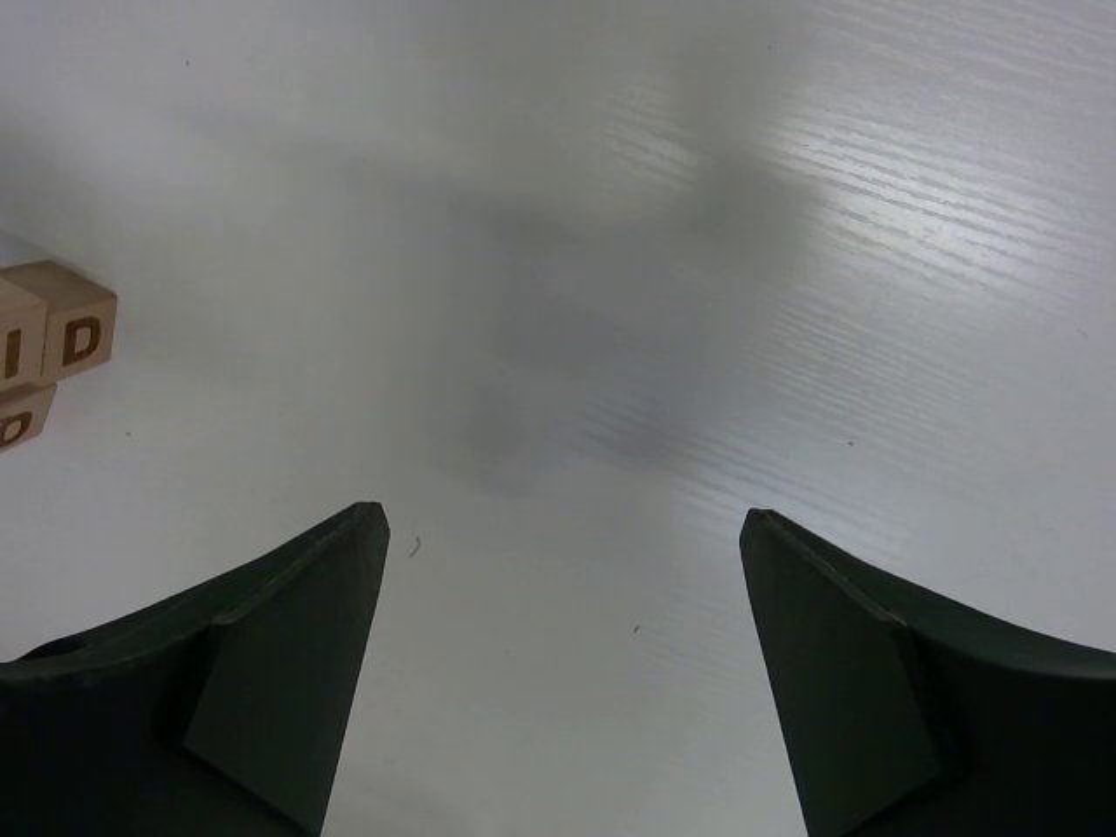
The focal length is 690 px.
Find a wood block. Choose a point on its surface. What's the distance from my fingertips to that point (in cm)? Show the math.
Where the fingertips would meet: pixel (557, 526), depth ≈ 14.9 cm
Wood block: pixel (79, 306), depth ≈ 23.7 cm
Ahead = object depth − fingertip depth = 23.7 − 14.9 = 8.8 cm
Right of the fingertips ≈ -16.9 cm
Down from the fingertips ≈ -6.4 cm
Distance = √(ahead² + right² + down²) = √(8.8² + (-16.9)² + (-6.4)²) = 20.1 cm
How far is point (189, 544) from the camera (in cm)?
29.2
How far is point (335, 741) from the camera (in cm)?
11.9
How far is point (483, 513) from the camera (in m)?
0.255
